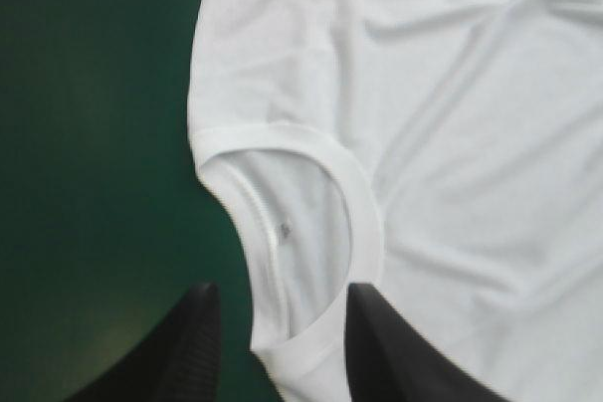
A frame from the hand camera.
sideways move to the white T-shirt at (396, 128) (mm): right 85
the white T-shirt at (396, 128) forward distance from tips along the gripper's pointing direction (mm): 248
